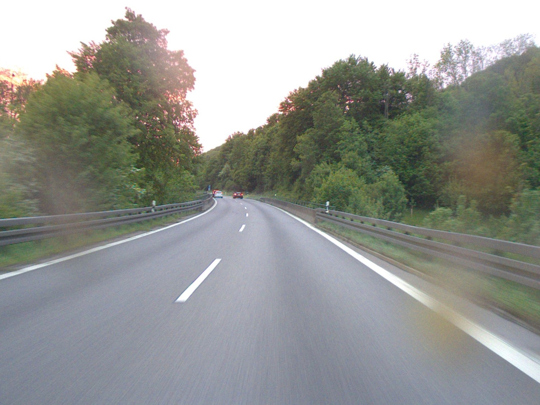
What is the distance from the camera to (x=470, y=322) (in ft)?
23.6

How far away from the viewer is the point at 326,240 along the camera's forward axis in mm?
21506

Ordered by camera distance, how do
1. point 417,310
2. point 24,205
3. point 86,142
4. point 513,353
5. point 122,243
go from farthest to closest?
1. point 86,142
2. point 24,205
3. point 122,243
4. point 417,310
5. point 513,353

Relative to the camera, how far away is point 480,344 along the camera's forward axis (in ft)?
20.0

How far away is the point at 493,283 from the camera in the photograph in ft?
28.4

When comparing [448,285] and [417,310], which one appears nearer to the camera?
[417,310]

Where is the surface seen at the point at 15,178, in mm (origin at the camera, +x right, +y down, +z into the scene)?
(-11159, -1002, 25332)

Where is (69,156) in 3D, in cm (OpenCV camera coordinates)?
(-877, -191, 2512)

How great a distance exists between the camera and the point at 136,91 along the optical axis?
57.4 m

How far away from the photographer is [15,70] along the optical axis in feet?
264

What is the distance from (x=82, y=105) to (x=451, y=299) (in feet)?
67.3

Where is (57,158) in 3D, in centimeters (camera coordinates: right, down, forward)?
(-944, -186, 2550)

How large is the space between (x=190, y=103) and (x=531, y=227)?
134 ft

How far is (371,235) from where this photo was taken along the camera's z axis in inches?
775

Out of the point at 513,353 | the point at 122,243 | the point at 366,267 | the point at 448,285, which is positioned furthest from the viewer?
the point at 122,243

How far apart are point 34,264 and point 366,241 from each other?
32.6 ft

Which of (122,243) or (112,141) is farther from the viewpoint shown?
(112,141)

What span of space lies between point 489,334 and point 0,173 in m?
22.4

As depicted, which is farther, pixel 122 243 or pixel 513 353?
pixel 122 243

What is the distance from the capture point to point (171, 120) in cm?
5671

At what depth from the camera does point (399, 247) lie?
15.3m

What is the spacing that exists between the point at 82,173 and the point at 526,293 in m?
21.5

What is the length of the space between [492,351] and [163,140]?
4703cm
